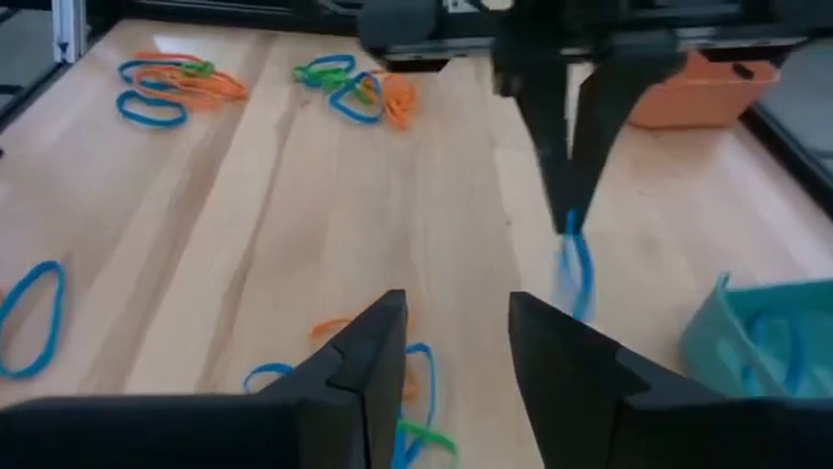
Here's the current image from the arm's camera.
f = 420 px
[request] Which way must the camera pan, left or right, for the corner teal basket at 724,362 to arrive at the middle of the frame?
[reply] right
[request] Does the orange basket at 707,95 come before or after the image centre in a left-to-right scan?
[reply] after
